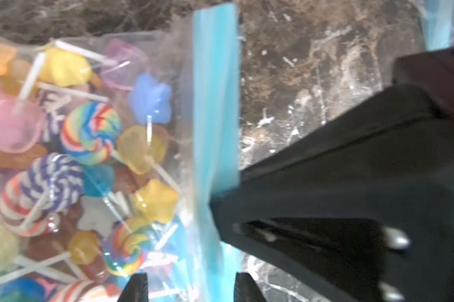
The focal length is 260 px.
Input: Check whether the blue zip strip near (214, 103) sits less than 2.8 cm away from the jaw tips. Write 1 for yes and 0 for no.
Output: 0
